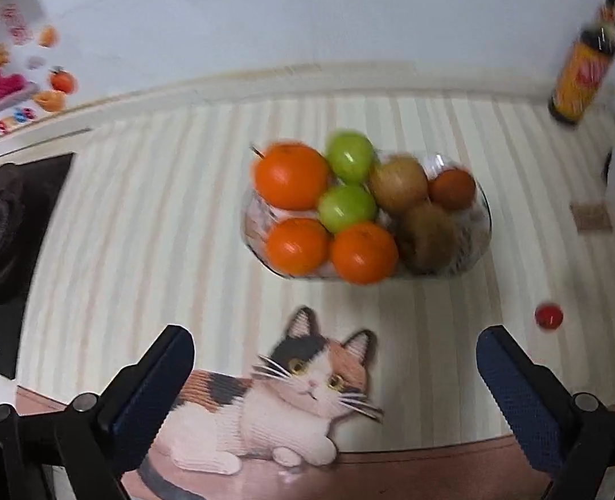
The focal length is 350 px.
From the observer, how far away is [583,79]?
345mm

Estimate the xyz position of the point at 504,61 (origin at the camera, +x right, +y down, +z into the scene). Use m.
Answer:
(0.300, -0.288, 0.417)

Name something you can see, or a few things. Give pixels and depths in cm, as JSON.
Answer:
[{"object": "cat-shaped mat", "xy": [273, 398], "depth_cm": 32.9}, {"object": "patterned fruit bowl", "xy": [480, 232], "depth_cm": 35.4}]

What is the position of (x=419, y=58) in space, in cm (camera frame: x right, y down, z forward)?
(16.3, -28.1, 43.9)

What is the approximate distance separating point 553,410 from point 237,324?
1.099 ft

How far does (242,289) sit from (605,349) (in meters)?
0.440

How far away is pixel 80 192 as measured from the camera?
18.88 inches

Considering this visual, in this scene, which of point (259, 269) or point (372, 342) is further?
point (259, 269)

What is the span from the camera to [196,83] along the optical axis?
19.25 inches

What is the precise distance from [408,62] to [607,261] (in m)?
0.406

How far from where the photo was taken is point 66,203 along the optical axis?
0.474m

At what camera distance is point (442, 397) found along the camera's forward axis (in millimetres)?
308

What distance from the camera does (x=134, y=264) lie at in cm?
41.2

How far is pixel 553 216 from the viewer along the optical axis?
37.4 centimetres

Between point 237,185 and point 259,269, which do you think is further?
point 237,185

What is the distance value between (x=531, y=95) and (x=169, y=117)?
61.2 cm

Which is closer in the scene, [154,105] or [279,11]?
[279,11]

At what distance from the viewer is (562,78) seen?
1.270 feet
